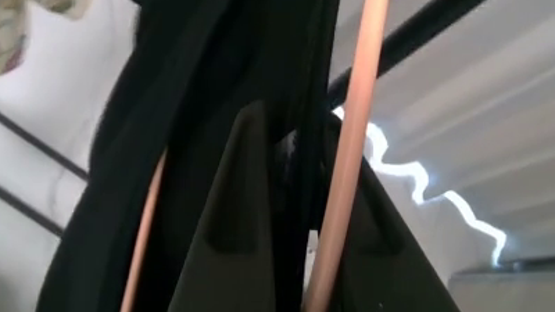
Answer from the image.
### How far does the spot at pixel <554, 126> lie from the point of view of this shot? Tell me briefly.
About 1147 mm.

### Depth of the spot at pixel <21, 257> from the viewer? Tell me briefly.
I'd say 994 mm.

### How much more remote from the camera is the spot at pixel <107, 17> than the spot at pixel <56, 211>? Tell me briefly.
I'd say 198 mm.

### How far off is the spot at pixel <15, 167> from whoever took this picture? Tell me briefly.
About 1039 mm from the camera.

### Report the depth value at the spot at pixel <476, 54>. Tell me briefly.
Somewhere near 1140 mm.

### What's the z-distance of the spot at pixel <554, 118> from the camera? Tell me briefly.
Looks like 1127 mm.

### Measure the straight-line distance from the spot at pixel <21, 257> to the spot at pixel <554, 118>. Tell me briefly.
About 1303 mm apart.

